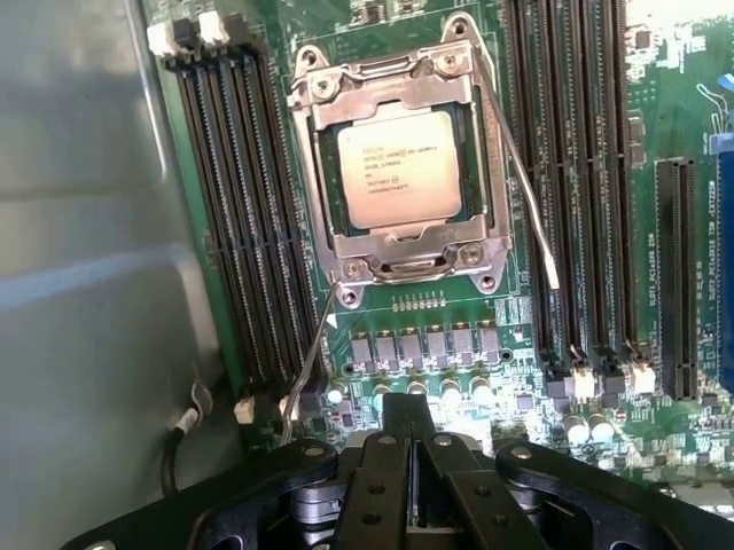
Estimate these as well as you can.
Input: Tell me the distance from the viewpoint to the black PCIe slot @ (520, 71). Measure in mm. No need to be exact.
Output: Roughly 157 mm
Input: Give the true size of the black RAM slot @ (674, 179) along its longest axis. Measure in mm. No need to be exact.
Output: Roughly 88 mm
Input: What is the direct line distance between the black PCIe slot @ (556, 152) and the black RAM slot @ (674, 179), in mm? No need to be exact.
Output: Roughly 40 mm
